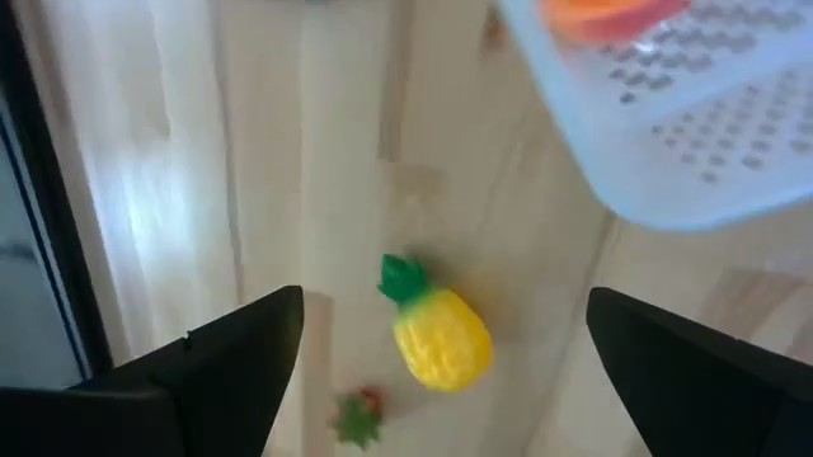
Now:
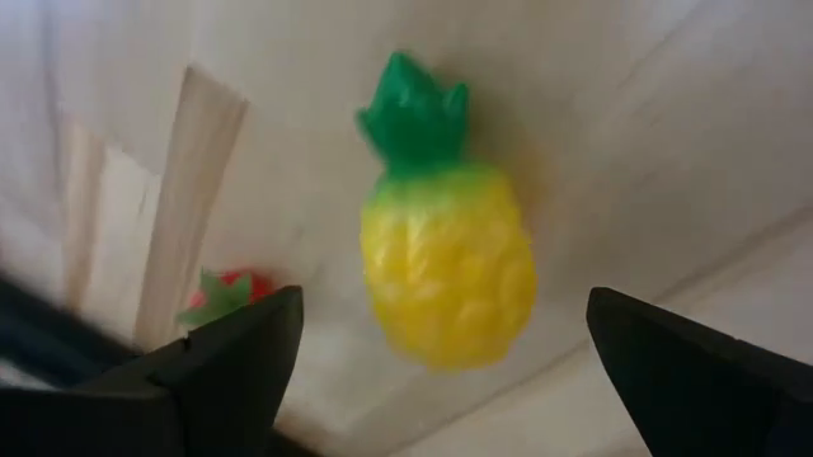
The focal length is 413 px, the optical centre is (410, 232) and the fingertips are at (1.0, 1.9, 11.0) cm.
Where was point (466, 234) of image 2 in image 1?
[432, 320]
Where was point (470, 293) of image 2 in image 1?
[443, 347]
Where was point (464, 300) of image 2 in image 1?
[441, 351]
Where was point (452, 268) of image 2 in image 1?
[430, 338]
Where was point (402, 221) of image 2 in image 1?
[406, 325]
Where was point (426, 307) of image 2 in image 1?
[428, 361]
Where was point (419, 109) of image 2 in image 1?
[399, 275]
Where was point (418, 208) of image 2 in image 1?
[411, 317]
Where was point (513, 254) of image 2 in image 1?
[457, 321]
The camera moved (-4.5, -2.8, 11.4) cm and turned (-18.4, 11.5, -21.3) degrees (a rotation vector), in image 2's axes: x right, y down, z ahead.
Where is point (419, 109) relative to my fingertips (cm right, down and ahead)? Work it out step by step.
In image 1: (399, 275)
Lens distortion: small
Without the rotation = (399, 275) rotated by (18.4, -11.5, 21.3) degrees = (324, 119)
Disparity in x = 324 - 419 = -95 px
Pixels from centre = 324 - 410 = -86 px
Depth = (focal length * move right - pixels from centre * move ahead) / disparity = (413 * (-4.5) - (-86) * 11.4) / (-95) = (-1858.5 - (-980.4)) / (-95) = -878.1 / (-95) = 9.2 cm
Right of the camera = (x - centre x) * depth / focal length = (419 - 410) * 9.2 / 413 = 0.2 cm
Down from the camera = (y - centre y) * depth / focal length = (109 - 232) * 9.2 / 413 = -2.7 cm
Offset = (right, down, depth) - fingertips = (0.2, -2.7, 9.2) - (1.0, 1.9, 11.0) = (-0.8, -4.6, -1.8) cm
Is that point where the fingertips would close? no
